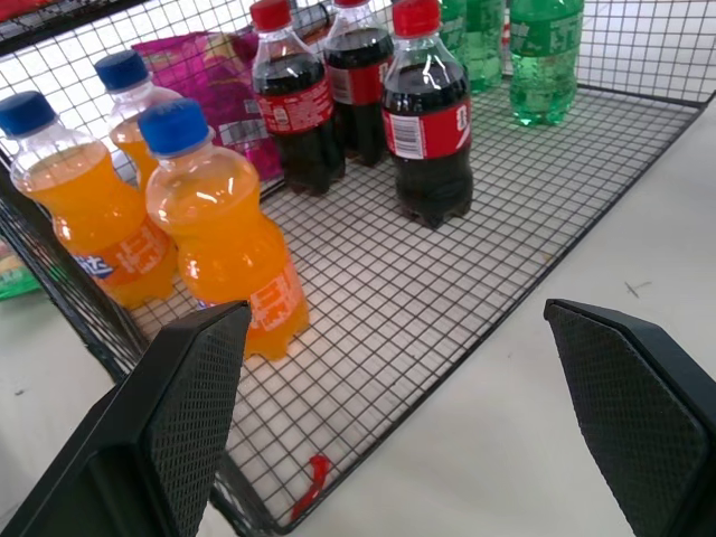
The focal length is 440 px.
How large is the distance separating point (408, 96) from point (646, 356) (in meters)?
0.244

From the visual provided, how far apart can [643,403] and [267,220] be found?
203 mm

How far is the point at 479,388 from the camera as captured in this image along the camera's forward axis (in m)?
0.242

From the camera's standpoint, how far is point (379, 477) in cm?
21.9

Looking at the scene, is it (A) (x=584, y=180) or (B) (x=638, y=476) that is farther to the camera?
(A) (x=584, y=180)

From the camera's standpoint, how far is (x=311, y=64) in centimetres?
33.5

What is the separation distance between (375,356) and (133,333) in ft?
0.590

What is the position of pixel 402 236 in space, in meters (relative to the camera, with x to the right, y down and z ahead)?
(0.036, -0.028, 0.347)

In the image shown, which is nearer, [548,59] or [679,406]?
[679,406]

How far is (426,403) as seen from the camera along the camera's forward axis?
0.797ft

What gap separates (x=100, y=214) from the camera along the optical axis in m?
0.288

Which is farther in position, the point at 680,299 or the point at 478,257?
the point at 478,257

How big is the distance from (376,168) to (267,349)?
22.3 cm

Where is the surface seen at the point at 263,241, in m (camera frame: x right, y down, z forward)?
(-0.049, -0.017, 0.233)

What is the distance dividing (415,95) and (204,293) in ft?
0.579

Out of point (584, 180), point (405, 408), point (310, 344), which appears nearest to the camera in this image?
point (405, 408)

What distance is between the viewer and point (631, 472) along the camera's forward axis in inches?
2.89

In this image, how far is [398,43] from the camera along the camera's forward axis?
27.4cm

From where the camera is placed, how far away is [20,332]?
13.73 inches

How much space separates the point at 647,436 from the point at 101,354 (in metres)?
0.139

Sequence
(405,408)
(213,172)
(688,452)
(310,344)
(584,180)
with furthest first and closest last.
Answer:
(584,180)
(310,344)
(405,408)
(213,172)
(688,452)

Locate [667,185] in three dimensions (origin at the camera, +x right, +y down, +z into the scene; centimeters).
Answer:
(23.6, -6.6, 32.9)

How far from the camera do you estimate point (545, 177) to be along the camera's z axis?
367 mm
